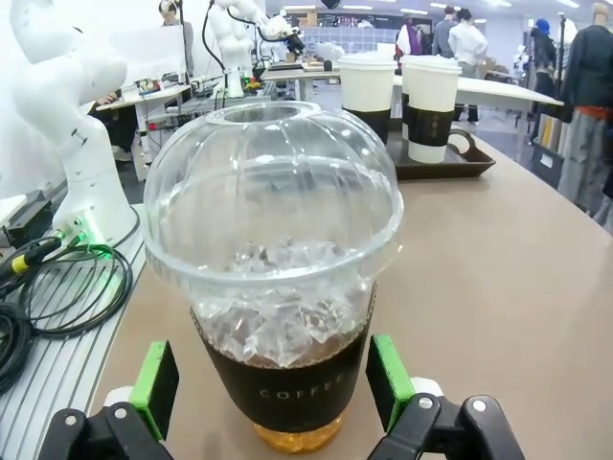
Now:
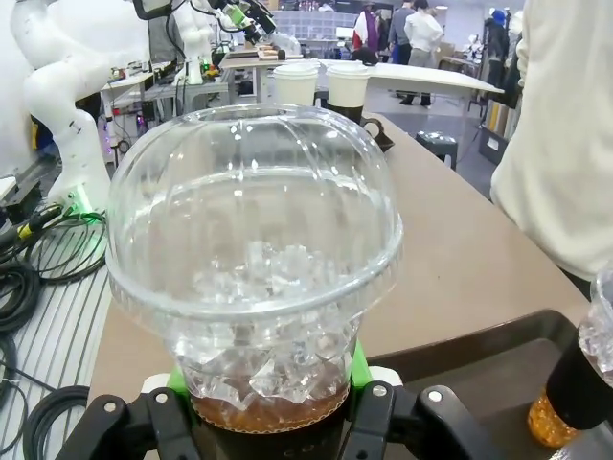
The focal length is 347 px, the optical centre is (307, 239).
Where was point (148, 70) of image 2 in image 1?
[185, 82]
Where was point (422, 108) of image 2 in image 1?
[470, 124]
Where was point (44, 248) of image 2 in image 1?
[44, 286]
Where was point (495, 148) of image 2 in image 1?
[549, 165]
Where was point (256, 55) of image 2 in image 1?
[300, 66]
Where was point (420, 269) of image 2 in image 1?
[583, 362]
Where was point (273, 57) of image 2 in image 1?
[318, 68]
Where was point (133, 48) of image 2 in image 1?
[168, 59]
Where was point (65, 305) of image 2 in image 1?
[60, 366]
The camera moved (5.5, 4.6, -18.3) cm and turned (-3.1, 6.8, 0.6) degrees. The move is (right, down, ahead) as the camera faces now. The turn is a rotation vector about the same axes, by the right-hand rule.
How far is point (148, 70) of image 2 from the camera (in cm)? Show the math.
In image 1: (185, 82)
Lens distortion: too large to triangulate
Estimated depth ≈ 221.5 cm
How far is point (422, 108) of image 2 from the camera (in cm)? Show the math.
In image 1: (470, 124)
Lens distortion: too large to triangulate
Estimated depth ≈ 466.6 cm
